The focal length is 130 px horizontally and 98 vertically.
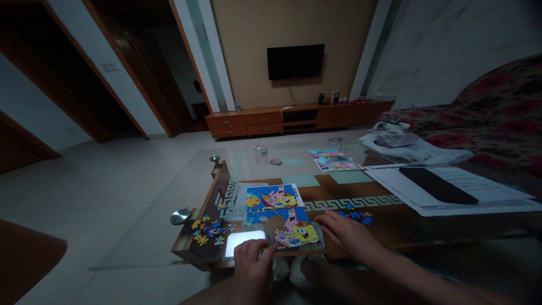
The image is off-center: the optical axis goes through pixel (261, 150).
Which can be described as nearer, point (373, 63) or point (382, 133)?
point (382, 133)

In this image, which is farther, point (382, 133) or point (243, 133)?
point (243, 133)

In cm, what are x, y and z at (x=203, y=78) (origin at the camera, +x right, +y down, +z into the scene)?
(-72.3, -118.7, 163.9)

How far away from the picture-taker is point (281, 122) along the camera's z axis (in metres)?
1.726

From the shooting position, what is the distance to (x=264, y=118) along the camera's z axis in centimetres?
169.0

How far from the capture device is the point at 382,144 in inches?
24.43

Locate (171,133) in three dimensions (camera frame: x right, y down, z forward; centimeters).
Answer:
(-147.1, -37.5, 213.2)

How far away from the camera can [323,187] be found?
667 mm

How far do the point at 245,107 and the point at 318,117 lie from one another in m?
1.029

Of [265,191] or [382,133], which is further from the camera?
[382,133]

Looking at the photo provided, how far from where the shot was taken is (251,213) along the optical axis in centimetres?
35.4

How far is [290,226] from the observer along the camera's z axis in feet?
1.030

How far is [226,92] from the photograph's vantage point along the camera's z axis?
1765 mm

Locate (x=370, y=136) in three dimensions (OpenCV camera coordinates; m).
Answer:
(0.547, -0.096, 0.669)

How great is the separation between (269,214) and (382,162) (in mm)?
630

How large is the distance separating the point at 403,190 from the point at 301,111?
157.9cm

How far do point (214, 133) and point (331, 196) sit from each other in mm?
1574

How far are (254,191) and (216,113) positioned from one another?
180.5 centimetres

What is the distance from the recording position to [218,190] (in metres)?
0.646

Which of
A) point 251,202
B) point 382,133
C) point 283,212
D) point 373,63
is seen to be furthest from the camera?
point 373,63

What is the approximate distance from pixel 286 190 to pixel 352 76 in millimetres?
2414

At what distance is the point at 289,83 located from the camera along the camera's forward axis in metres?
1.762

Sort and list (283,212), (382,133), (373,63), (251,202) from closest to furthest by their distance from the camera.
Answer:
(283,212)
(251,202)
(382,133)
(373,63)
